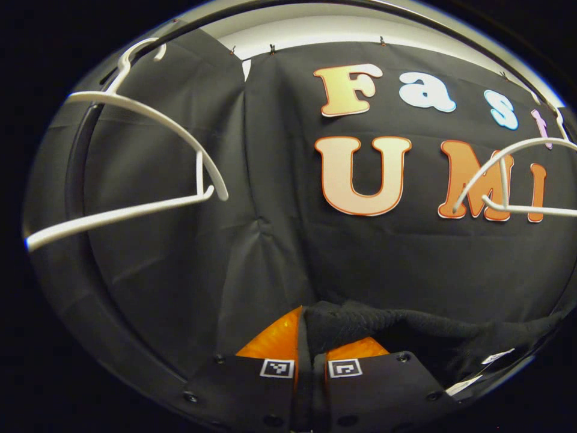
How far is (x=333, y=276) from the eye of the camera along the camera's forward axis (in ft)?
2.44

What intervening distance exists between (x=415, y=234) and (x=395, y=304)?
36.1 centimetres

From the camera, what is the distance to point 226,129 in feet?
2.00

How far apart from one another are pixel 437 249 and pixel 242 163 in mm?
792

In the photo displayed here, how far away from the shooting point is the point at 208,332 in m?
0.49

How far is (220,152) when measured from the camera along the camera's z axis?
58.9 centimetres

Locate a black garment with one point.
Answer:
(409, 334)

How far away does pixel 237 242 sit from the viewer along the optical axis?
621mm

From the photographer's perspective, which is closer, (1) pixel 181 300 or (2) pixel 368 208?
(1) pixel 181 300

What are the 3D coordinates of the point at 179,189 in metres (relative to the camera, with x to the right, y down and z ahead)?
(-0.286, -0.078, 0.439)

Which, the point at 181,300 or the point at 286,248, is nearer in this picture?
the point at 181,300

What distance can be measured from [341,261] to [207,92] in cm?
91.5

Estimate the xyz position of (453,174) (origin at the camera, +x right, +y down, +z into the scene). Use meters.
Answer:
(0.545, -0.165, 0.454)

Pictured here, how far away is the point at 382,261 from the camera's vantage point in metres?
0.64

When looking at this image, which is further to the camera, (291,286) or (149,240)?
(291,286)

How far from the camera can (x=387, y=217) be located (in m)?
0.60

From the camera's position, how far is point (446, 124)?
1.421ft

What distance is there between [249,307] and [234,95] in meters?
0.95
